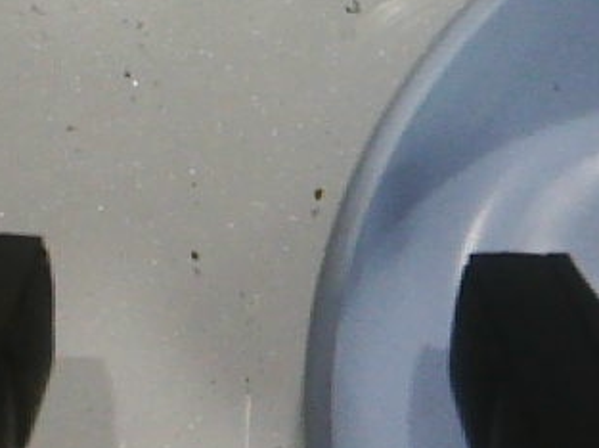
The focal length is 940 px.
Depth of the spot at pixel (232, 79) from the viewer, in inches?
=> 6.5 in
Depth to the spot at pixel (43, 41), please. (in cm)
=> 16.1 cm
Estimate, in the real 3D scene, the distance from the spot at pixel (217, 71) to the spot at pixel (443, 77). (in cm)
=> 5.9 cm
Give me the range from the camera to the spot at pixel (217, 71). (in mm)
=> 165 mm
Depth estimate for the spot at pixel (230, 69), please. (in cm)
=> 16.5 cm
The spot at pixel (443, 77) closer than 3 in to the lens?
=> No
